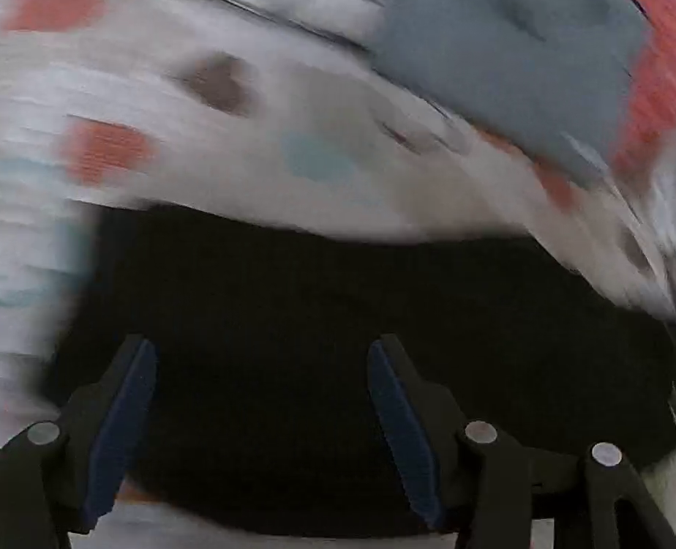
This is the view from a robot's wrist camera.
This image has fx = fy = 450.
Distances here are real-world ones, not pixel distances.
- Euclidean distance point (152, 70) to point (353, 299): 224 millimetres
- farther object (point (6, 542) | point (250, 175)): point (250, 175)
- measured depth of point (353, 299): 246 millimetres
- distance between point (61, 133) and point (61, 195): 52 millimetres
- range point (250, 175) to point (6, 542): 258 millimetres
